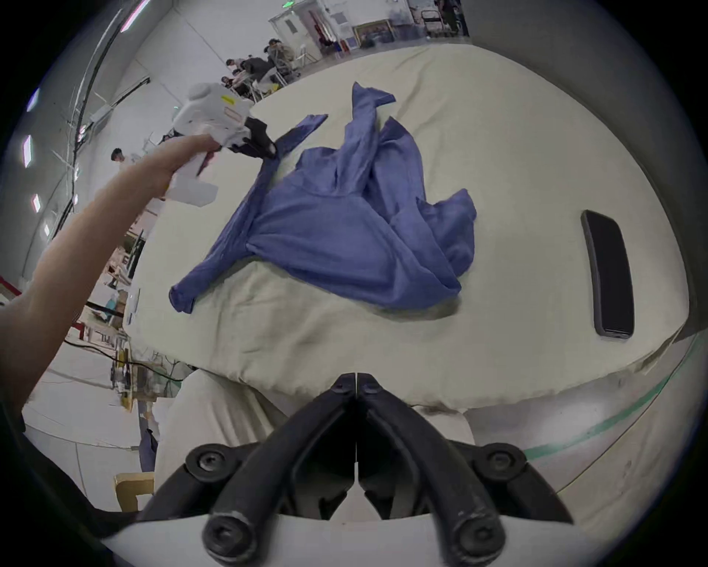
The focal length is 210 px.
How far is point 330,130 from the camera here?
378mm

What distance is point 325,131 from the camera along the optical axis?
1.253 feet

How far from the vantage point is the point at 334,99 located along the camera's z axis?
44.9 cm

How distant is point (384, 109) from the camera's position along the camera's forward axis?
0.342 m
